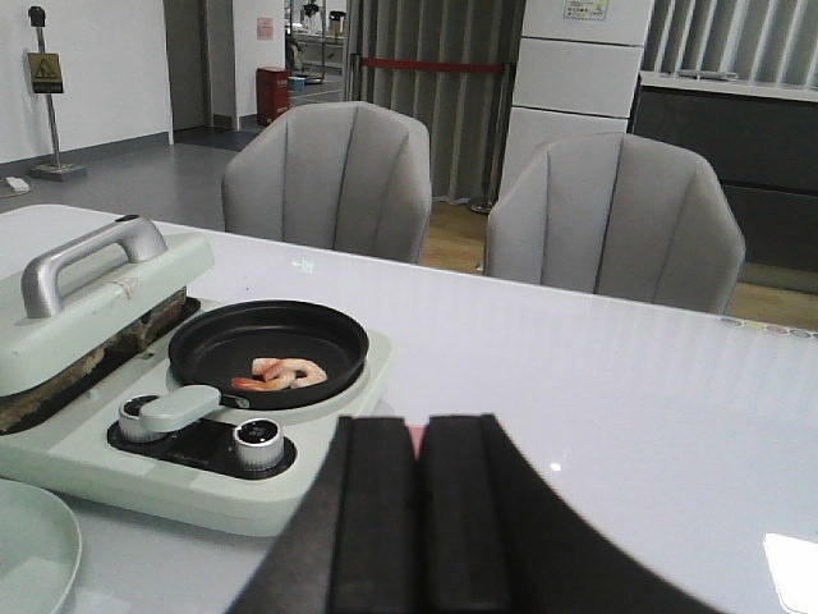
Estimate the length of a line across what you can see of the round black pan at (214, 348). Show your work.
Actual size ≈ 15.8 cm
Edges: (169, 354), (364, 354)
Size in the image = 364 − 169 = 195 px
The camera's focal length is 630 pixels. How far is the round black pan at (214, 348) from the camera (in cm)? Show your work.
Distance from the camera = focal length × actual size / size in the image = 630 × 15.8 / 195 = 51.0 cm
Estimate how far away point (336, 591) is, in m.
0.072
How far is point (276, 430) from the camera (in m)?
0.420
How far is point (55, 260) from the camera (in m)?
0.442
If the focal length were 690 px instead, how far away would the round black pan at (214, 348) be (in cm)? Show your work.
Distance from the camera = focal length × actual size / size in the image = 690 × 15.8 / 195 = 55.9 cm
